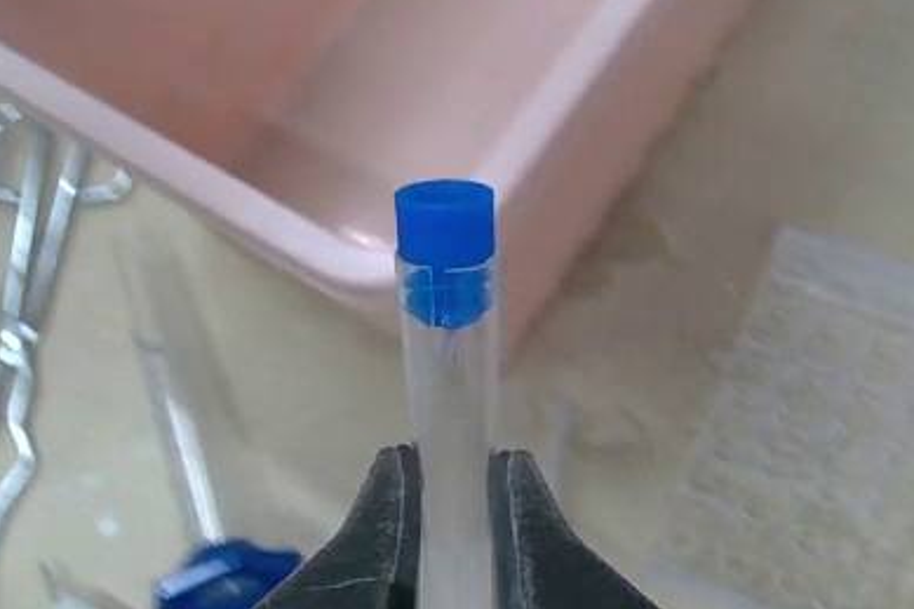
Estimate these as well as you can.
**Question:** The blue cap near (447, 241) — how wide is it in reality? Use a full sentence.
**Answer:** The physical width of the blue cap near (447, 241) comes out to 1.2 centimeters.

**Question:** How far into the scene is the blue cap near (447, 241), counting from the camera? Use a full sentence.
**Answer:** From the lens, the blue cap near (447, 241) is about 12.8 centimeters away.

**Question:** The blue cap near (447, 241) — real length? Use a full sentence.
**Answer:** The longest measurement of the blue cap near (447, 241) is around 1.9 centimeters.

